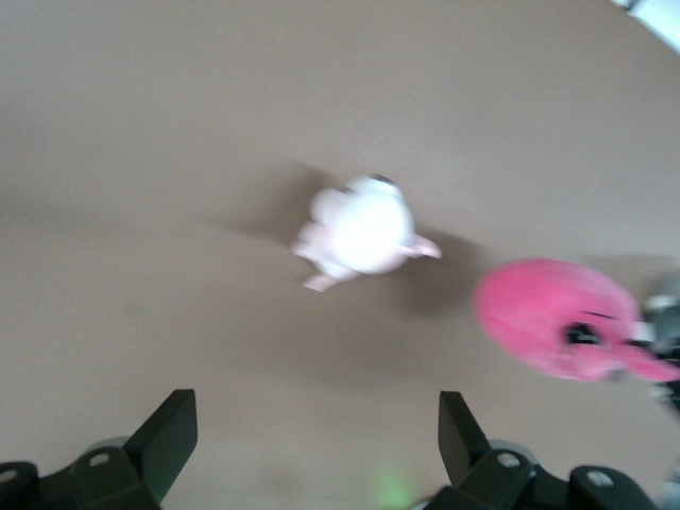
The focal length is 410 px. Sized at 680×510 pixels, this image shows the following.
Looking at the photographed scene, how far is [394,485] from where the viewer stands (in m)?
0.782

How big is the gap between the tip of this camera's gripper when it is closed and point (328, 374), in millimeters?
529

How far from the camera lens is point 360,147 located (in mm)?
588

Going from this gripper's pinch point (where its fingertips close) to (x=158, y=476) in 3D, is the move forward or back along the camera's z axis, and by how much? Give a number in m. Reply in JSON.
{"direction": "back", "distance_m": 0.042}

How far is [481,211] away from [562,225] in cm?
17.6

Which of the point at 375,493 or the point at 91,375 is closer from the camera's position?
the point at 91,375

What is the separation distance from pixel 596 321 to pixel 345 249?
0.940 feet

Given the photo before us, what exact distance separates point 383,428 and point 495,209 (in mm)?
432

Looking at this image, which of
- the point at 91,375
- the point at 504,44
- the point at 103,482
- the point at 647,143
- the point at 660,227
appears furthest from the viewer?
the point at 660,227

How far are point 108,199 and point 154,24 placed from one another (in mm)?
214

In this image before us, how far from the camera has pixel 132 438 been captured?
0.384ft

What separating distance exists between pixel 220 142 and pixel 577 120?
22.68 inches

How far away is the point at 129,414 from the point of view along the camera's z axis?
1.960 feet

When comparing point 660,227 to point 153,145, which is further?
point 660,227

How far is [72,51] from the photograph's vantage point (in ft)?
1.509

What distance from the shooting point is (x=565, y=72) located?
65.0cm

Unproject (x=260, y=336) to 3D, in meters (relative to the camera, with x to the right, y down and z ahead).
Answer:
(-0.125, 0.116, 0.624)

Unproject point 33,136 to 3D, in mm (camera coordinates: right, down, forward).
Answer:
(-358, -142, 472)

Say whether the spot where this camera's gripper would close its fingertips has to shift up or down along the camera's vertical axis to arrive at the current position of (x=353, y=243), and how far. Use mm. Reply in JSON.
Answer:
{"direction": "up", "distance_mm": 80}

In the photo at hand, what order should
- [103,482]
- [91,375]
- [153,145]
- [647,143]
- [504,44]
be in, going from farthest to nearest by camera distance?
[647,143] → [504,44] → [91,375] → [153,145] → [103,482]

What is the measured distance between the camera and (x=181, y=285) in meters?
0.568

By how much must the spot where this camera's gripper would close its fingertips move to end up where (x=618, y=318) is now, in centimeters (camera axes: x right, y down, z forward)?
(31.1, 0.2, 28.1)

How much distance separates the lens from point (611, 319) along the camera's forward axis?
44.4 cm

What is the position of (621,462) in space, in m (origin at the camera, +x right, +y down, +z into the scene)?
(0.666, 0.487, 0.978)

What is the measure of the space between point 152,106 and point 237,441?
50.8 cm

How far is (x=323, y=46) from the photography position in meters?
0.535

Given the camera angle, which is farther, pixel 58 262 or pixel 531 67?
pixel 531 67
